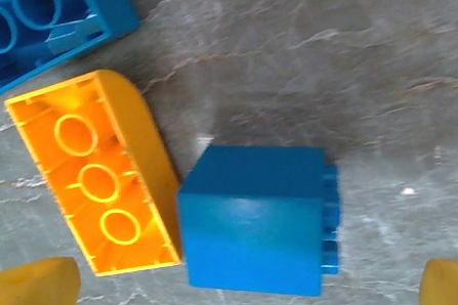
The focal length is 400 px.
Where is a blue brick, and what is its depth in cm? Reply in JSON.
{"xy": [255, 218], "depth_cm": 10.4}
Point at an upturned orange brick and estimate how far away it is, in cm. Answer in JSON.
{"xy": [97, 172], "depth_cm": 12.3}
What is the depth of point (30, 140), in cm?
11.8
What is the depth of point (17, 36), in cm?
10.7
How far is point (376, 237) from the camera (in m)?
0.136
